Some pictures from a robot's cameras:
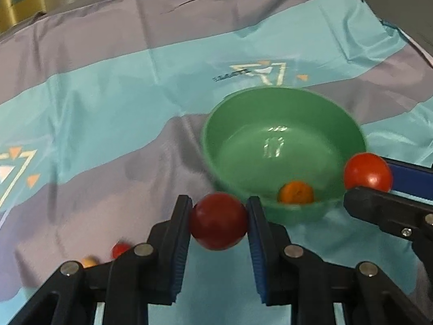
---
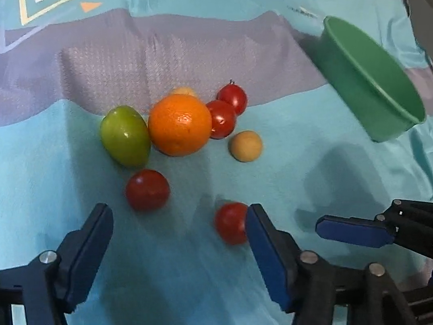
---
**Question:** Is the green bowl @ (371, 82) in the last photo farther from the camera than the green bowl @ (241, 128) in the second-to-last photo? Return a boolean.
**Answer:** False

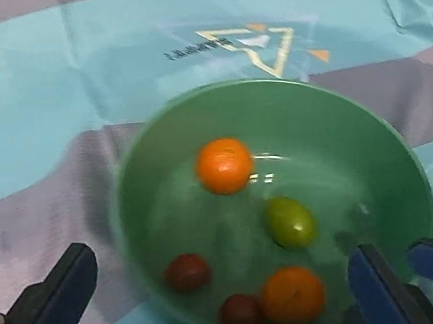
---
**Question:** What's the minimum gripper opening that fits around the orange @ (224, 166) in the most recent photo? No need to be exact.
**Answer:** 46 millimeters

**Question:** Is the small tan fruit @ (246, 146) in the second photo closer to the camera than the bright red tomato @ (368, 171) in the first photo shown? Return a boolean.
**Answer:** False

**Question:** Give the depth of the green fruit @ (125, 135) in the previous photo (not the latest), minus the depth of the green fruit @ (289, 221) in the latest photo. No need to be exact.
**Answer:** -102 millimeters

